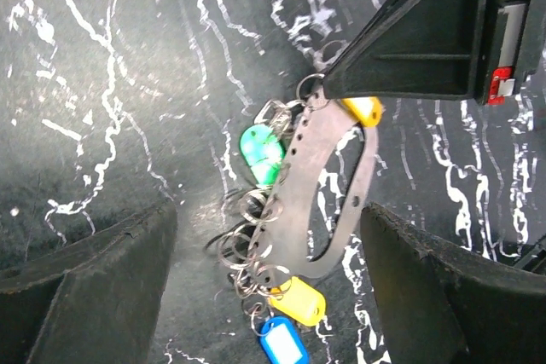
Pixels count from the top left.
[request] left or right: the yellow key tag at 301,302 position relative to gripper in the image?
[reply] Right
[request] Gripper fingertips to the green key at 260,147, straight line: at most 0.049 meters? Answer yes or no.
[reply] No
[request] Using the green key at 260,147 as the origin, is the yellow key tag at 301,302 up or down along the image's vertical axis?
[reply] Down
